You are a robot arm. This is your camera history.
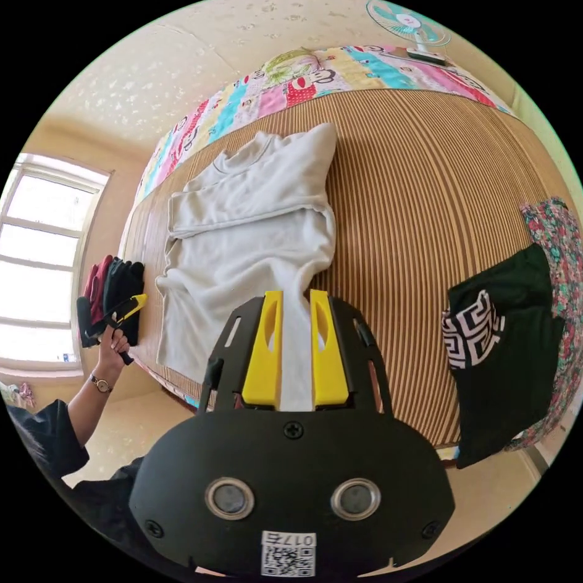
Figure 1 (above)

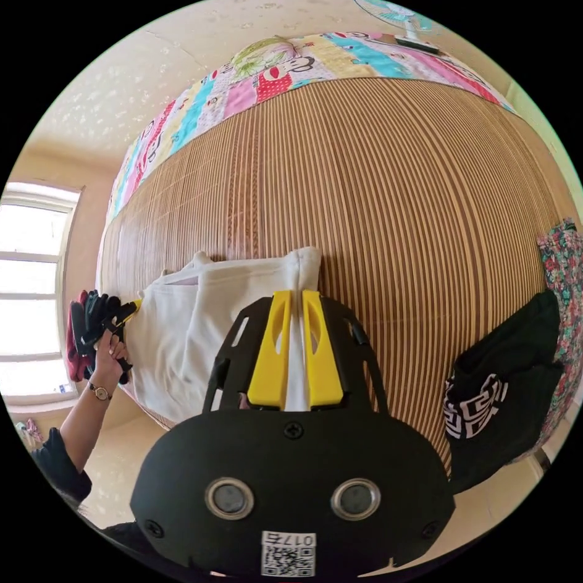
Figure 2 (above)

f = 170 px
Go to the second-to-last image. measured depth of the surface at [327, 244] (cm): 20.4
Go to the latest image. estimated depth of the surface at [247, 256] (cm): 20.3
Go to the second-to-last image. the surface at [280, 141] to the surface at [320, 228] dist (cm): 20.9
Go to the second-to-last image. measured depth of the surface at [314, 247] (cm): 21.1
